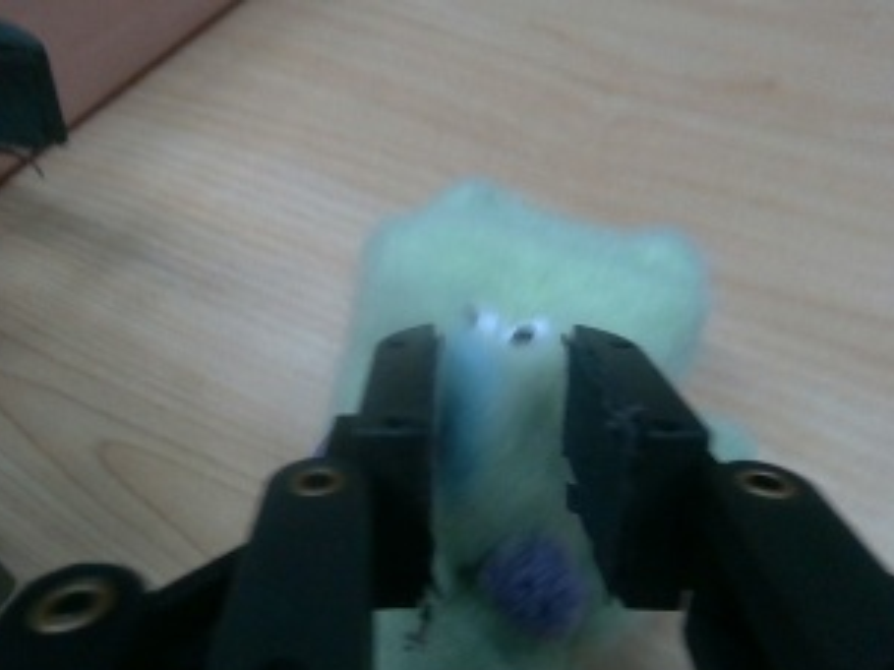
**Question:** Do you know how wide the purple pompom is?
**Answer:** 0.4 inches.

**Question:** How far back from the lens is the purple pompom?
**Answer:** 3.4 inches.

